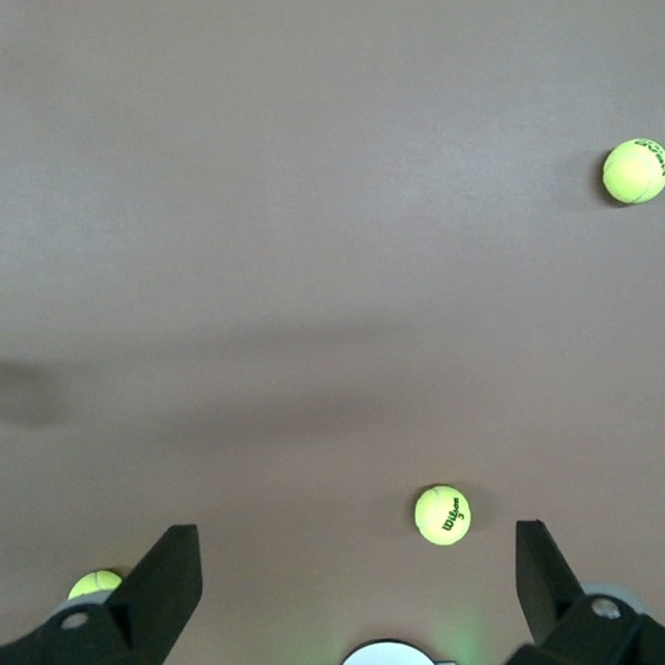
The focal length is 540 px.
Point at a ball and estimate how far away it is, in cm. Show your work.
Location: (637, 165)
Edges: (636, 139), (636, 202)
Apparent size = 202 - 139 = 63 px
True size ≈ 6.6 cm
Depth = focal length * true size / apparent size = 540 * 6.6 / 63 = 56.6 cm
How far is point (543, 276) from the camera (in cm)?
63.7
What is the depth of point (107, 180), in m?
0.628
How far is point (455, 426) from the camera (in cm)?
67.2
